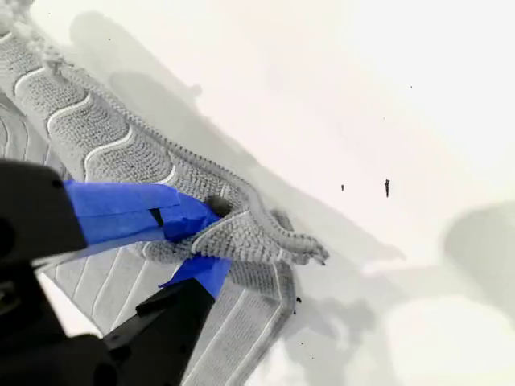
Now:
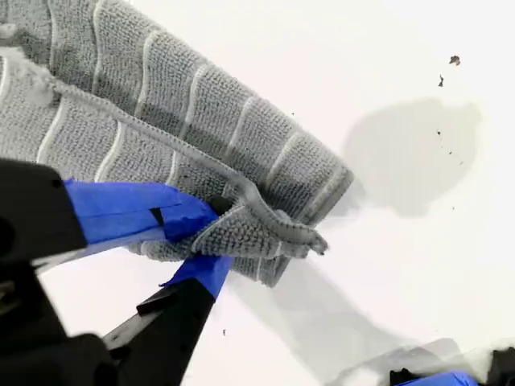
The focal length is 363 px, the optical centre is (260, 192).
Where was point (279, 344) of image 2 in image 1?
out of view
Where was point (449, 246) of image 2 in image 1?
out of view
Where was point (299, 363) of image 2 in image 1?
out of view
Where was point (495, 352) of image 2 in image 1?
out of view
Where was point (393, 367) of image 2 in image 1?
out of view
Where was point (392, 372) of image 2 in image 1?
out of view
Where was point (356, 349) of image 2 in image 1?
out of view
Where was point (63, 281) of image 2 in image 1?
out of view
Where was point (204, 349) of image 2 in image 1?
out of view
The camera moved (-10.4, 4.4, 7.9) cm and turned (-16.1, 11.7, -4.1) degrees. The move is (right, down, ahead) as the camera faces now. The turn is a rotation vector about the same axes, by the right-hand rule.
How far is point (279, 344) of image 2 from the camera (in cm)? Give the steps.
Match in image 1: out of view, so can't triangulate
Estimated depth ≈ 20.8 cm
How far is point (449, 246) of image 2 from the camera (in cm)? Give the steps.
Match in image 1: out of view, so can't triangulate
Estimated depth ≈ 16.2 cm
